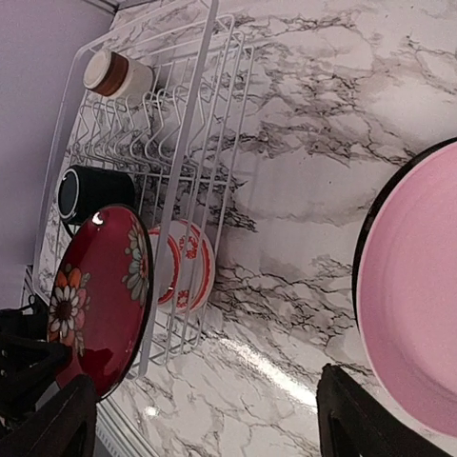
Query: If you pull the plate at x=435, y=281 toward the centre of the photo, on which side of it are you, left or right?
Result: Left
Query: A card covers exactly one half of the image, right or left. Which half must it be if the plate at x=435, y=281 is showing?
Result: Left
